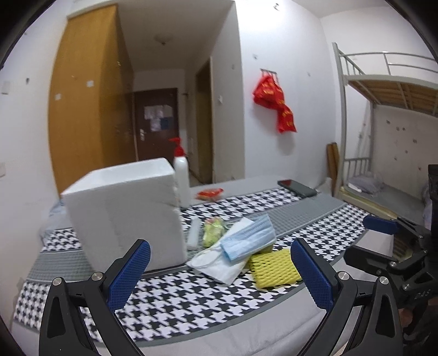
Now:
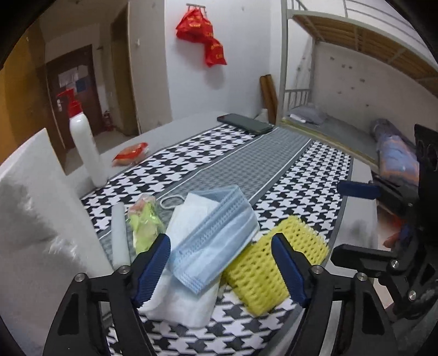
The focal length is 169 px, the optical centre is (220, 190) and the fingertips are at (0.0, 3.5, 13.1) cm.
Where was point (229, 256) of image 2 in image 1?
[254, 247]
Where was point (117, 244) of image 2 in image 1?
[192, 237]
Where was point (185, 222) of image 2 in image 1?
[237, 228]
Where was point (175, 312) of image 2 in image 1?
[214, 270]
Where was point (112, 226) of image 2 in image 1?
[190, 229]
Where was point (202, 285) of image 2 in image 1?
[236, 256]
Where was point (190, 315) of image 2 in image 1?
[222, 274]
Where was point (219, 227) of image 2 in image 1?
[253, 232]
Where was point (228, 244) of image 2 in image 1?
[256, 241]
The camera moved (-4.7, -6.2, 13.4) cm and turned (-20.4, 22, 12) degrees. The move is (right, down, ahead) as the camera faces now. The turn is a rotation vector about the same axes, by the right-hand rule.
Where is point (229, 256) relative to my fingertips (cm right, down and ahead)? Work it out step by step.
In image 1: (254, 247)
Lens distortion: small
With the camera's turn undone = (254, 247) rotated by (20.4, -22, -12) degrees = (192, 183)
Disparity in y = 183 - 256 = -73 px
Pixels from centre = 183 - 190 = -7 px
Depth = (focal length · move down - pixels from centre · move ahead) / disparity = (169 · (-6.2) - (-7) · 13.4) / (-73) = (-1047.8 - (-93.8)) / (-73) = -954 / (-73) = 13.1 cm
Right of the camera ≈ 0.7 cm
Down from the camera ≈ 5.4 cm
From the fingertips = (right, down, depth) - fingertips = (0.7, 5.4, 13.1) - (0.0, 3.5, 13.1) = (0.7, 1.9, 0.0) cm
Would the fingertips close on that exact spot? no
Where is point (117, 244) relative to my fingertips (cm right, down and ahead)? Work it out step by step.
In image 1: (192, 237)
Lens distortion: too large to triangulate
Depth by eye ≈ 16.9 cm
Right of the camera ≈ -12.4 cm
Down from the camera ≈ 6.5 cm
From the fingertips = (right, down, depth) - fingertips = (-12.4, 6.5, 16.9) - (0.0, 3.5, 13.1) = (-12.4, 3.0, 3.8) cm
Would the fingertips close on that exact spot? no
